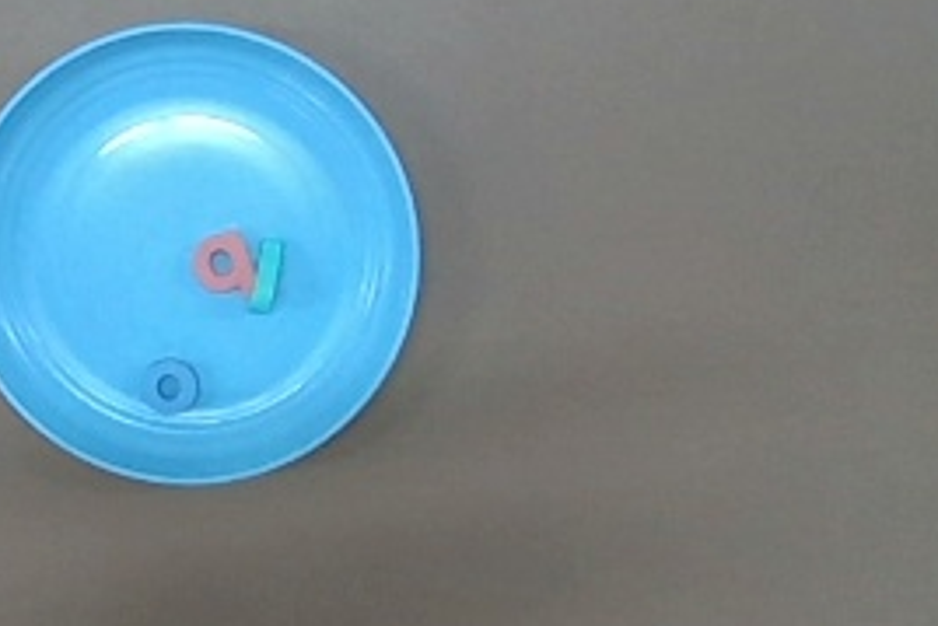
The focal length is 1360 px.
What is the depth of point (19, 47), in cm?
58.4
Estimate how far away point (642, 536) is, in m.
0.62
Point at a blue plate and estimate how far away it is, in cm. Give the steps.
Pixel: (183, 218)
Edge pixels: (187, 26), (187, 484)
Apparent size = 484 - 26 = 458 px
True size ≈ 19.7 cm
Distance from the camera = focal length * true size / apparent size = 1360 * 19.7 / 458 = 58.5 cm
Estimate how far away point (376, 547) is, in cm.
62.4
